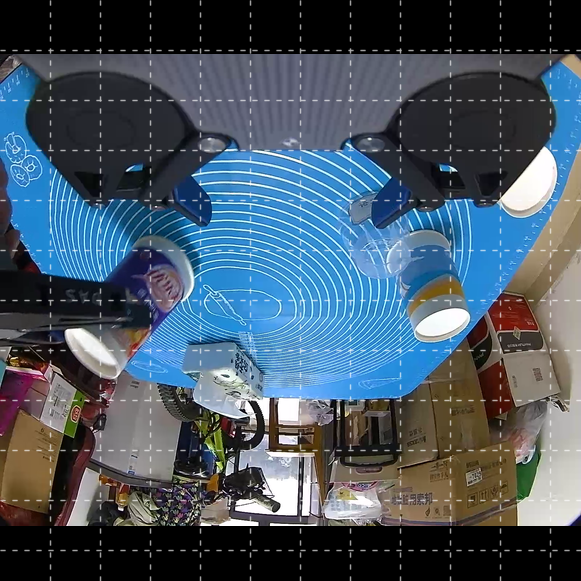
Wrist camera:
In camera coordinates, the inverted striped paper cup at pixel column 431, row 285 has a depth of 19.5 centimeters.
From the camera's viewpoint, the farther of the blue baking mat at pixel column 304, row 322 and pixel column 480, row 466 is pixel column 480, row 466.
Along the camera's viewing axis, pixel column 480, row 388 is 72.0 centimeters out.
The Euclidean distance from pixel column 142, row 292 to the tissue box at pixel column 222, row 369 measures 19.9 centimeters.
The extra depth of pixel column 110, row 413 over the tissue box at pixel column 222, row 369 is 72.8 centimeters.
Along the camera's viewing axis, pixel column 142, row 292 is 20.4 centimeters out.
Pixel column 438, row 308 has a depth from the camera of 18.3 centimeters.
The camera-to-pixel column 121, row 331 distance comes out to 17.4 centimeters.
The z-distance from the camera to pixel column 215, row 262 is 27.5 centimeters.
